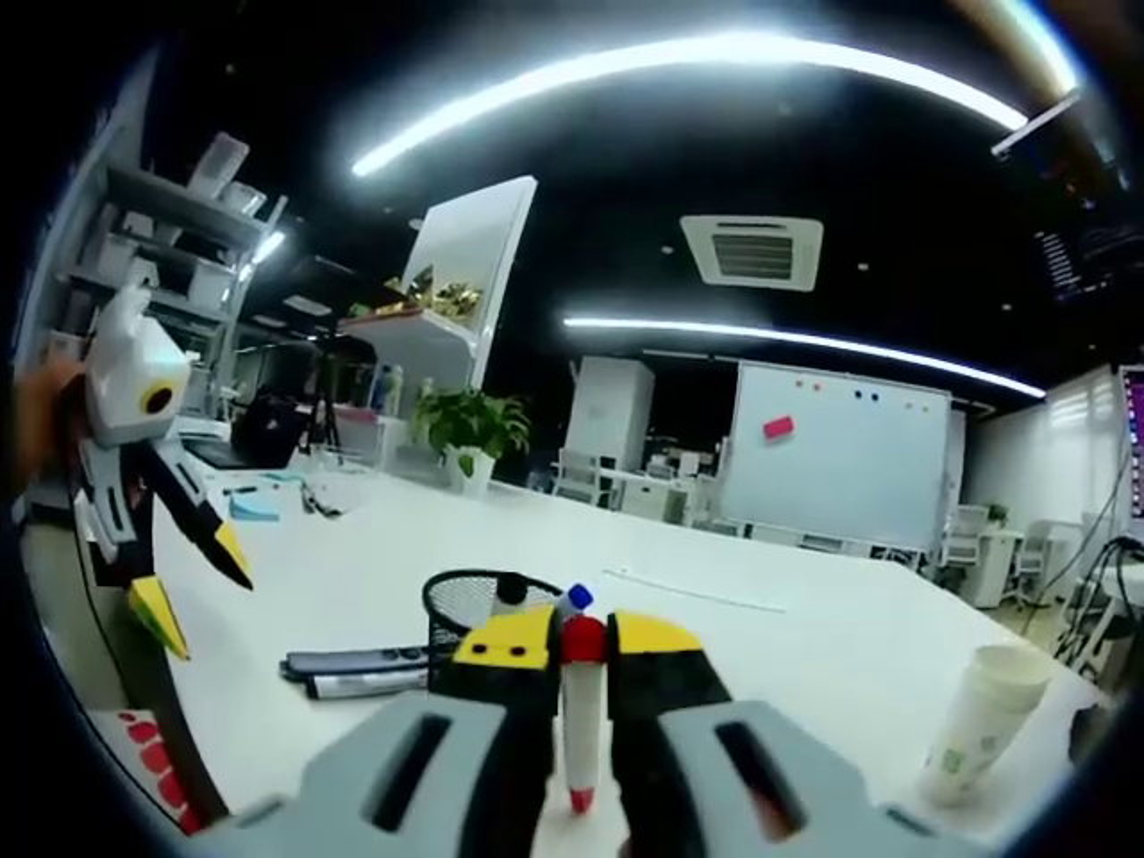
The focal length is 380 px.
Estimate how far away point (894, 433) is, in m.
1.017
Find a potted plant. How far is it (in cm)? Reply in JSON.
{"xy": [471, 428], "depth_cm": 99.3}
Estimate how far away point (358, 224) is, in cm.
284.1
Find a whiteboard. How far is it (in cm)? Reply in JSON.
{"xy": [855, 472], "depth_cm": 107.8}
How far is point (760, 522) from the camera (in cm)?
122.0
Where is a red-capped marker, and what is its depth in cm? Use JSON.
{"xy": [581, 674], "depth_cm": 9.9}
